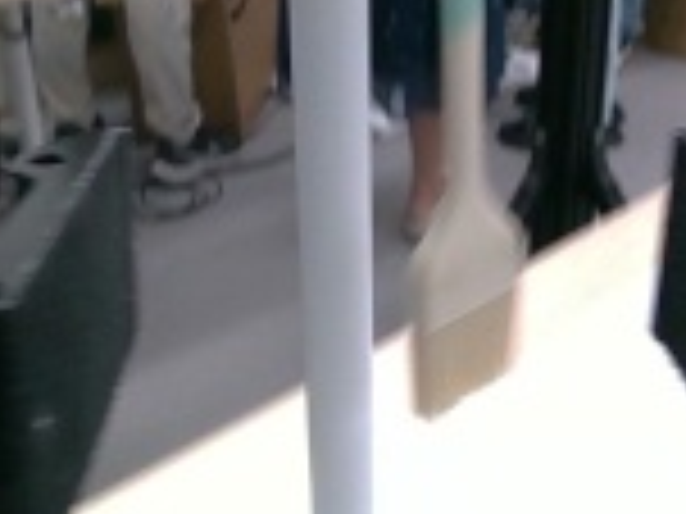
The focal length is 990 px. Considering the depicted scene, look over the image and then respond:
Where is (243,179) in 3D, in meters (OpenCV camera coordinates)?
(-0.252, -0.197, 2.459)

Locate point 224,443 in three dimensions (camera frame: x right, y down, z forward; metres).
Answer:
(-0.066, 0.102, 0.556)

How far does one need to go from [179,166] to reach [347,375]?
2.149m

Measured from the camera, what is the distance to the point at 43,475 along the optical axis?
0.078 m

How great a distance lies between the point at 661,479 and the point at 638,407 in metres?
0.060

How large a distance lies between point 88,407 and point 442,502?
0.448 m

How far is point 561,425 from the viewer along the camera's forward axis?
56.5 cm

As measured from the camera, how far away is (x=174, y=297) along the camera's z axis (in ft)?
6.554

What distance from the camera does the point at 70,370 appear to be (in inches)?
3.28

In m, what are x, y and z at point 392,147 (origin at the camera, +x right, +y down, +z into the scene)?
(0.125, -0.284, 2.529)

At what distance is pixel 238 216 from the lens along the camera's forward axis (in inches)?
90.12

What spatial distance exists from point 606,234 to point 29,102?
58.73 inches

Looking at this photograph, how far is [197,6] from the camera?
2.387 meters

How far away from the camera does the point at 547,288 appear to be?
687mm

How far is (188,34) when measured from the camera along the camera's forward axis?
221.8 cm

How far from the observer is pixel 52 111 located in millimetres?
2311
